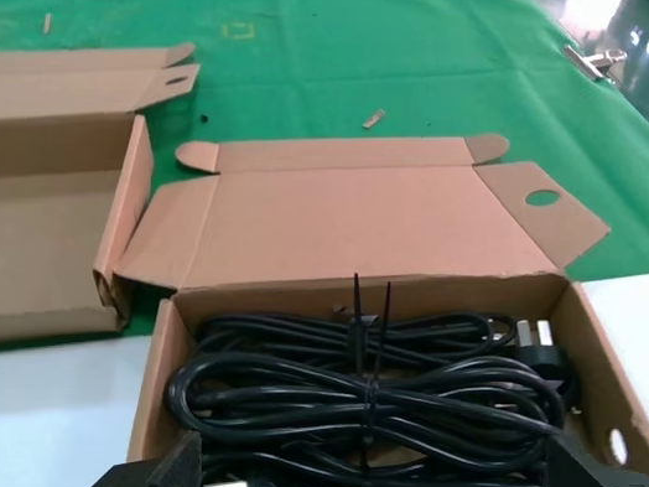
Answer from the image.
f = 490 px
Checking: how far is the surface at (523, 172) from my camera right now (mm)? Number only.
406
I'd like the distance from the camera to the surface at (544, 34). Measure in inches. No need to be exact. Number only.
25
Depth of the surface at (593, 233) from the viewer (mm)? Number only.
312
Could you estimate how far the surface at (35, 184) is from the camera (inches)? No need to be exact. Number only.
17
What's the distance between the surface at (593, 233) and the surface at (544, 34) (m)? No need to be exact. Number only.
0.44
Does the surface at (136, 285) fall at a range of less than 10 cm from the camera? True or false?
False
